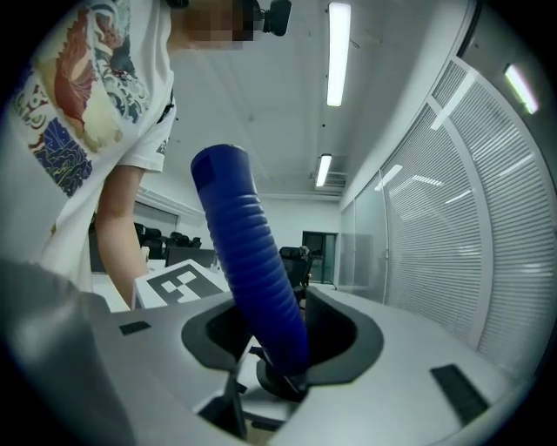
(1) whats closer to the camera the blue ribbed grip at (247, 261) or the surface at (337, 230)
Solution: The blue ribbed grip at (247, 261) is in front.
(2) What distance is there between the surface at (256, 116) and the blue ribbed grip at (247, 261)?
Solution: Estimated: 3.1 meters.
(3) Which object has the greater depth, the surface at (278, 192) or the surface at (352, 284)?
Solution: The farther one is the surface at (278, 192).
(4) How long would a straight line from the surface at (337, 230) to the surface at (278, 192) be?
Solution: About 2.4 meters, straight-line.
(5) Does the surface at (190, 253) sit beyond the 3 meters mark from the camera?
Solution: no
